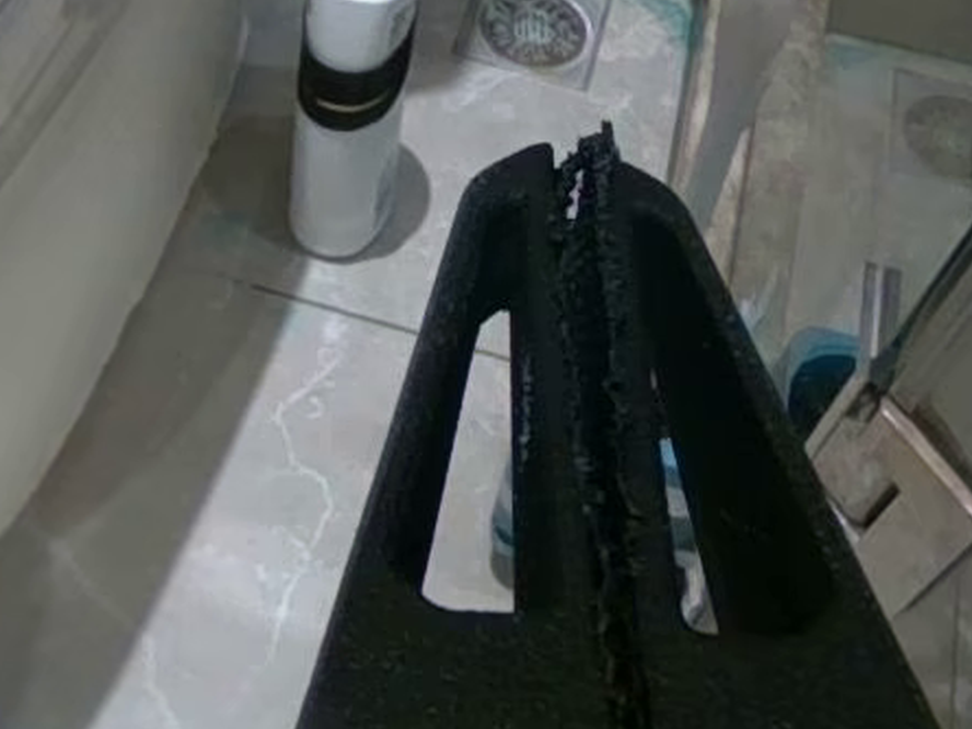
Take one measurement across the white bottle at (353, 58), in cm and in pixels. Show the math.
Real size ≈ 5.8 cm
Edge pixels: (300, 52), (409, 65)
Size in pixels = sqrt((409 - 300)^2 + (65 - 52)^2) = 110 px
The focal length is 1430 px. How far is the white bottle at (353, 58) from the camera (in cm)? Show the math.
Depth = focal length * real size / size in pixels = 1430 * 5.8 / 110 = 75.4 cm
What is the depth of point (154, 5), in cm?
72.1
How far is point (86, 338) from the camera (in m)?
0.803
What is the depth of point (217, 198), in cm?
91.1
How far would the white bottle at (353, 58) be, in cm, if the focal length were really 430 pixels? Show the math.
Depth = focal length * real size / size in pixels = 430 * 5.8 / 110 = 22.7 cm
